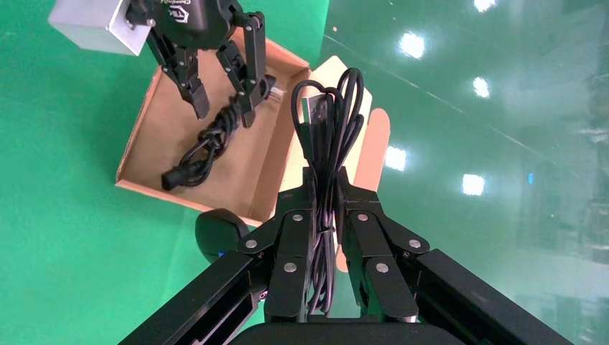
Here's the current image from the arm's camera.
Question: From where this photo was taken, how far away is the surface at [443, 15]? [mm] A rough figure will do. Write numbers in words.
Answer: one thousand seven hundred eighty-one millimetres

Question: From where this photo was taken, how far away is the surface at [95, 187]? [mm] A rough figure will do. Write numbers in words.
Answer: three hundred fifty millimetres

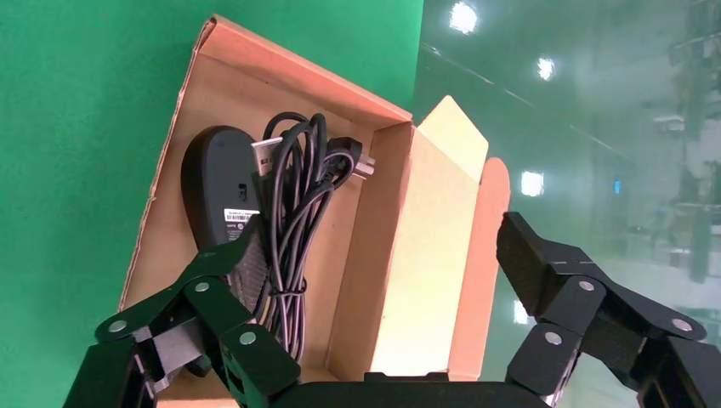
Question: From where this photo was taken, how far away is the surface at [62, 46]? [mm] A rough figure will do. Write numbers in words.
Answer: two hundred twenty-four millimetres

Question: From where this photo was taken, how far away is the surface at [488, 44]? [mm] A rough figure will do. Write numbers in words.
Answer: one thousand five hundred two millimetres

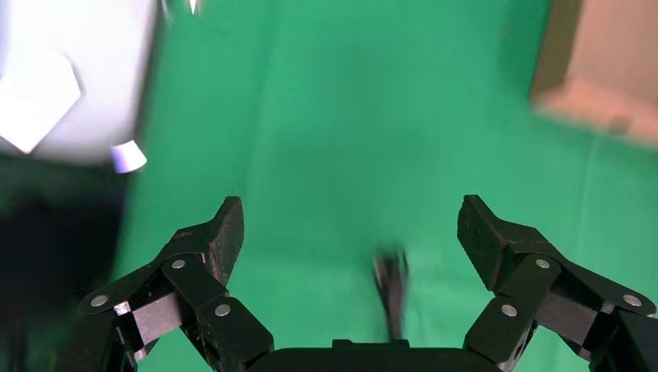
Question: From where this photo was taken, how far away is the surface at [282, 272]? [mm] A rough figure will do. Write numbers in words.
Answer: three hundred nine millimetres

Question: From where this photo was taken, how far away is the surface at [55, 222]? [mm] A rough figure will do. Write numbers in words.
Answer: two hundred seventy-three millimetres

